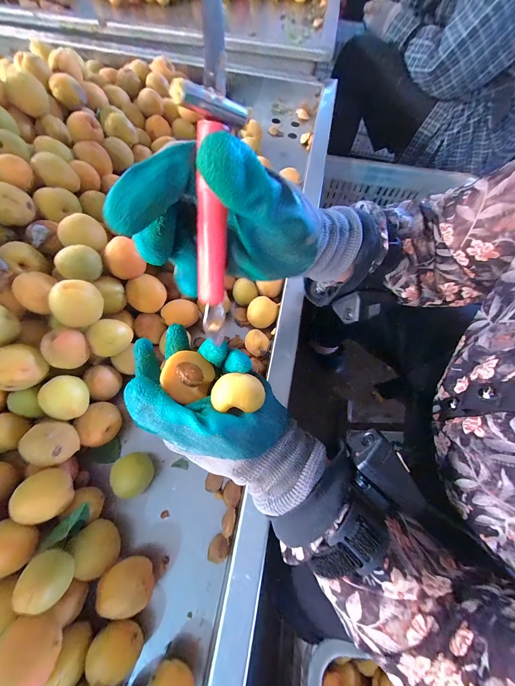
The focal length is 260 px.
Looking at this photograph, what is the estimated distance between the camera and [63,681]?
0.632 ft

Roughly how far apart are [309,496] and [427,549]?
4.78 inches

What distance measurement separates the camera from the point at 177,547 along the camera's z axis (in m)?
0.255

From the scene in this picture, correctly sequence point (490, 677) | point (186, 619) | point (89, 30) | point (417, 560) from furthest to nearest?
point (89, 30) > point (186, 619) > point (417, 560) > point (490, 677)

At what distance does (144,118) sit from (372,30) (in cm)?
60.4

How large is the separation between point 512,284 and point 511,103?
2.206ft

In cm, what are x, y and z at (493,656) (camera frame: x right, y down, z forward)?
(13.5, 18.0, 14.7)

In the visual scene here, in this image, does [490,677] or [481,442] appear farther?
[481,442]

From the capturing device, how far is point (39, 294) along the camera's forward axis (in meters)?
0.250

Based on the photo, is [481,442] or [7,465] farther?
[7,465]

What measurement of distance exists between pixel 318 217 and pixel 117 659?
375 millimetres

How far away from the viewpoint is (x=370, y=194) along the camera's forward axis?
74.5cm

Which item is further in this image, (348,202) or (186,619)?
(348,202)

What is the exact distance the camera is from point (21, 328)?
0.257 metres

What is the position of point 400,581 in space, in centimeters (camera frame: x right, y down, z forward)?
(9.5, 15.8, 16.9)

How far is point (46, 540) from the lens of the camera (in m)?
0.214

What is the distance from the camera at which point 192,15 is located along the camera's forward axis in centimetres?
67.0

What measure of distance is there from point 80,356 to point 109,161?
0.970 ft

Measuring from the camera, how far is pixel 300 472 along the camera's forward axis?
0.181 meters

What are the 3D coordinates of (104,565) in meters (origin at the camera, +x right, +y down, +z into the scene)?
(-0.138, 0.201, 0.231)

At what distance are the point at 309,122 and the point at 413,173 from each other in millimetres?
358

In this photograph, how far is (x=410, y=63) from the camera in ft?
1.816

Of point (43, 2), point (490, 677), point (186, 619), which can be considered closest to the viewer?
point (490, 677)
